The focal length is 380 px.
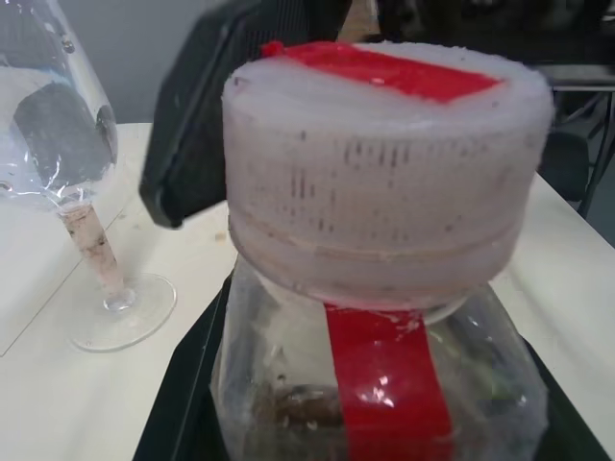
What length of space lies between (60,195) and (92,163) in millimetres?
22

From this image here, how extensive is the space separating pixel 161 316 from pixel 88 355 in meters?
0.05

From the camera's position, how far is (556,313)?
22.7cm

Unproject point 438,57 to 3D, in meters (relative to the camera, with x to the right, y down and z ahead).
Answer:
(0.022, -0.029, 0.063)

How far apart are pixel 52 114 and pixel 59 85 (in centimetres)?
1.4

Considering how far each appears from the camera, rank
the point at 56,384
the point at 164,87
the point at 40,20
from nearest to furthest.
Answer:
the point at 164,87
the point at 40,20
the point at 56,384

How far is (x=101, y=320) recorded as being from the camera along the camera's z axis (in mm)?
248

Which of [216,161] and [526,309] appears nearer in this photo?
[216,161]

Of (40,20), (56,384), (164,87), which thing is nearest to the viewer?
(164,87)

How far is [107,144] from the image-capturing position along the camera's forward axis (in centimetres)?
18.4

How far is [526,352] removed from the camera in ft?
0.21

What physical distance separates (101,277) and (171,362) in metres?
0.20

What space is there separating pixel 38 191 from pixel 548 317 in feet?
0.93

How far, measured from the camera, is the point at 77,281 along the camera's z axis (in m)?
0.28

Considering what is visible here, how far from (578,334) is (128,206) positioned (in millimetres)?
373

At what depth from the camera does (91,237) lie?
210 mm

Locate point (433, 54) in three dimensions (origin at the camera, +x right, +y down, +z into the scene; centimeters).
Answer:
(2.1, -3.0, 6.4)

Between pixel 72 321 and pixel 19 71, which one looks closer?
pixel 19 71

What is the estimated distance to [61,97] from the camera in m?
0.17

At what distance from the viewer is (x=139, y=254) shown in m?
0.30

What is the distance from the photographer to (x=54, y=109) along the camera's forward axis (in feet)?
0.55

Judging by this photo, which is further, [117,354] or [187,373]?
[117,354]

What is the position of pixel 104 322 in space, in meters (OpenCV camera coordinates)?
(-0.133, 0.059, 0.246)
